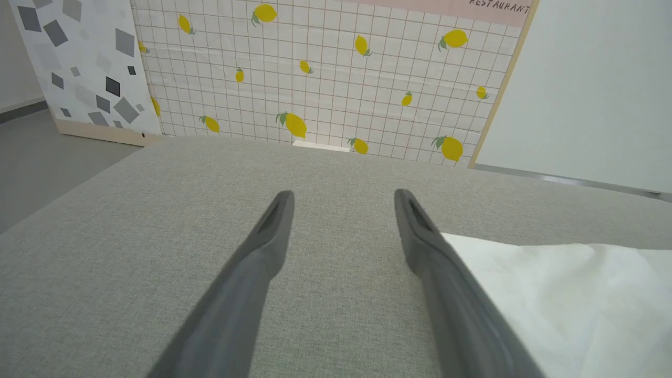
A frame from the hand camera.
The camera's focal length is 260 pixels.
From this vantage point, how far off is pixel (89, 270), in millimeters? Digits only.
222
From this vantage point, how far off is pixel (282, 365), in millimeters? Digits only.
179
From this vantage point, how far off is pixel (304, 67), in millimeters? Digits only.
874
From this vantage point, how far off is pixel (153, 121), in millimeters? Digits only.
1068
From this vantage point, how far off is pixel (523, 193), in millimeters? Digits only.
398
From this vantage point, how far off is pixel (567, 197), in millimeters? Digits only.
406
